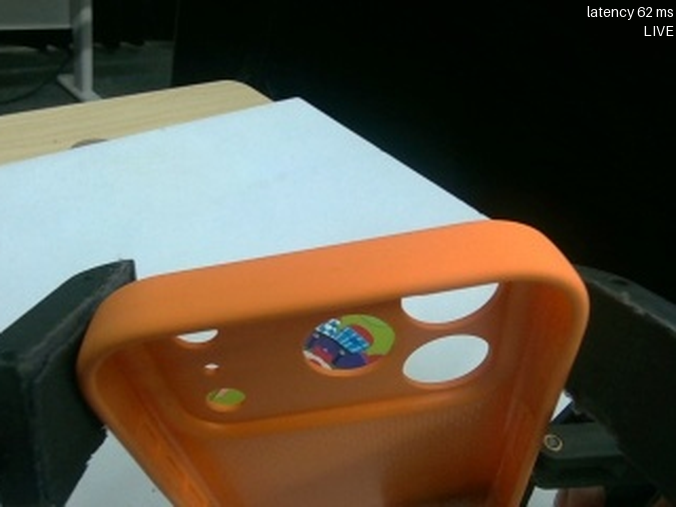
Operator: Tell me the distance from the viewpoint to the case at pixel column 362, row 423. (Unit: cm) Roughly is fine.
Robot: 9 cm
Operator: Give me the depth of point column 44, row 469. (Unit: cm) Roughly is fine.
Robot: 6 cm
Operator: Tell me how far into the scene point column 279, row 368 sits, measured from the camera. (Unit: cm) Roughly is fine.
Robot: 8 cm
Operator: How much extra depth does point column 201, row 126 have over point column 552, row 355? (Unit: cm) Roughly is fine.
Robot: 35 cm
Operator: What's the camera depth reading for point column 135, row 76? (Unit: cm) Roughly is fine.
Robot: 192 cm
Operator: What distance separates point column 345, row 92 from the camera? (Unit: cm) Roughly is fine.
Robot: 118 cm
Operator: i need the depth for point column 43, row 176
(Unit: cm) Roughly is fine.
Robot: 31 cm
